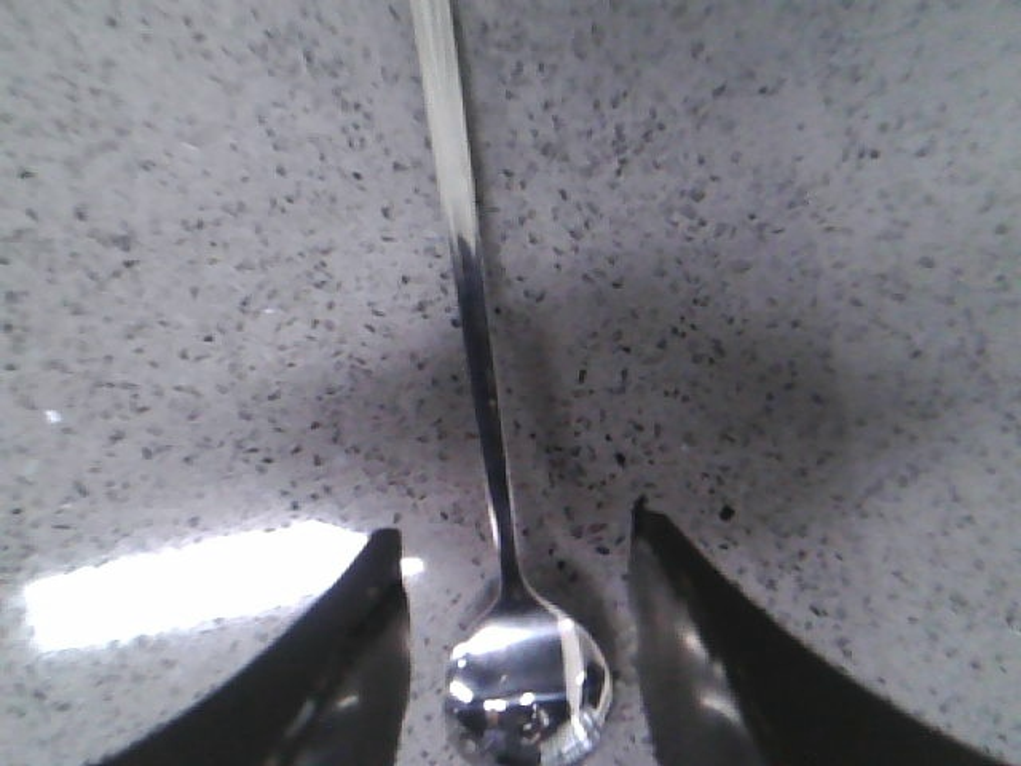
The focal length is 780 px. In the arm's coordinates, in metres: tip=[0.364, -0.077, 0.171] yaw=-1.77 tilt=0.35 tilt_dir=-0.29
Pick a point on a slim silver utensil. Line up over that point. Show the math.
Slim silver utensil: pixel (527, 701)
Spot straight below the gripper: (514, 505)
Error right in the picture: about 0.002 m
Error up in the picture: about -0.042 m
Picture right, in the arm's axes = (cos(yaw), sin(yaw)) = (cos(-1.77), sin(-1.77)) = (-0.198, -0.980)
Picture up, in the arm's axes = (-sin(yaw), cos(yaw)) = (0.980, -0.198)
Move = error right * picture right + error up * picture up = 0.002 * (-0.198, -0.980) + (-0.042) * (0.980, -0.198) = (-0.042, 0.006) m
Target = tip + move = (0.364, -0.077) + (-0.042, 0.006) = (0.322, -0.071) m
Distance to move = sqrt((-0.042)^2 + 0.006^2) = 0.042 m
Already lined up (within 0.02 m)? 0.042 >= 0.02, so no
